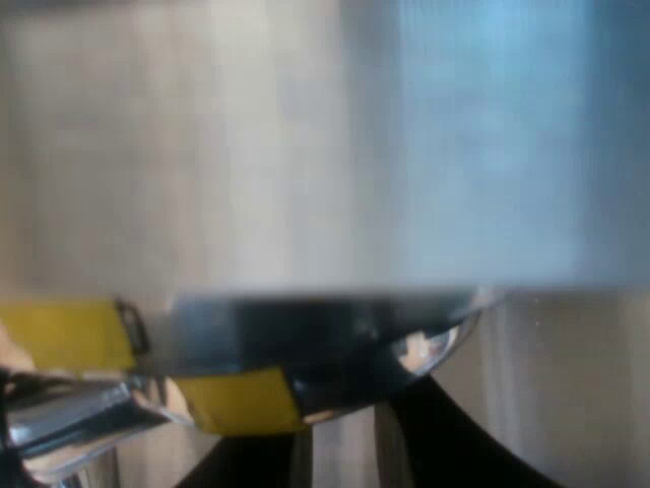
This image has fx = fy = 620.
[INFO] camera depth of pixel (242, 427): 8.8 centimetres
